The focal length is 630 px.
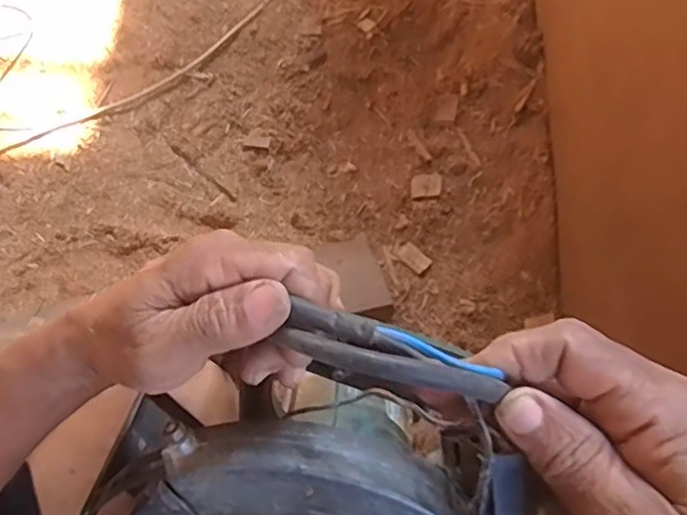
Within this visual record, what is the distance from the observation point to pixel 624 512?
0.239 meters

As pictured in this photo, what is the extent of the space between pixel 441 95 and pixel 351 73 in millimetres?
153

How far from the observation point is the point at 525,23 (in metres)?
1.129

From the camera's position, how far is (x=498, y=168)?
1008 mm

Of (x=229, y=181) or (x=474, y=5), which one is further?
(x=474, y=5)

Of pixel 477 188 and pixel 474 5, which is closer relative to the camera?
pixel 477 188

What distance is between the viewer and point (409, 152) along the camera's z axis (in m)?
1.035

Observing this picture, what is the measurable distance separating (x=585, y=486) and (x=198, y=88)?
0.921 m

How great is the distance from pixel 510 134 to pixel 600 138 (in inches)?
8.24

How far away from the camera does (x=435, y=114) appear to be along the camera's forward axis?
3.488 ft

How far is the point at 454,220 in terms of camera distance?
97.4 centimetres

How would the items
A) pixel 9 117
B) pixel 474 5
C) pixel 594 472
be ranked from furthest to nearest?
pixel 474 5
pixel 9 117
pixel 594 472

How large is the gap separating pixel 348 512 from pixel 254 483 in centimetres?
4.1

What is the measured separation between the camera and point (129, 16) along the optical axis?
1086 mm

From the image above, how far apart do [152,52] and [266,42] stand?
0.197 m

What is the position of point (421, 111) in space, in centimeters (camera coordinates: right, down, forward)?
(11.4, -23.4, 107.0)

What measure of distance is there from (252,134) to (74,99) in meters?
0.298

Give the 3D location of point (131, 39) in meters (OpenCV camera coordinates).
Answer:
(-0.369, -0.379, 1.057)

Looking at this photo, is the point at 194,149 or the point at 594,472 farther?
the point at 194,149

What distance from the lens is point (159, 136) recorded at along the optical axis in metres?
0.974

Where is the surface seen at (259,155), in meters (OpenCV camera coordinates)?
(-0.136, -0.160, 0.991)

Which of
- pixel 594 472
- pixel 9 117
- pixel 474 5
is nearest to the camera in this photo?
pixel 594 472

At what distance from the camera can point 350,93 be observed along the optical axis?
3.564 ft
